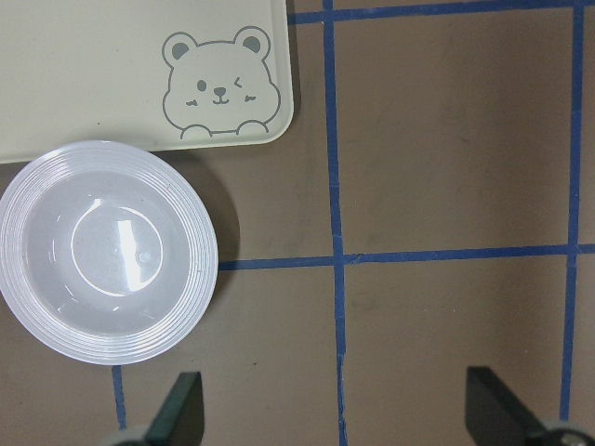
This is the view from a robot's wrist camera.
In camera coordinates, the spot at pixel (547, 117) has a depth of 41.6 cm.
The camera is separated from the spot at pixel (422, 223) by 43.6 cm.
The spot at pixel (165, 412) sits 11.9 cm from the camera.
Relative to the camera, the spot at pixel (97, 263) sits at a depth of 44.8 cm.
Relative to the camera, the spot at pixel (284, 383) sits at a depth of 46.9 cm.
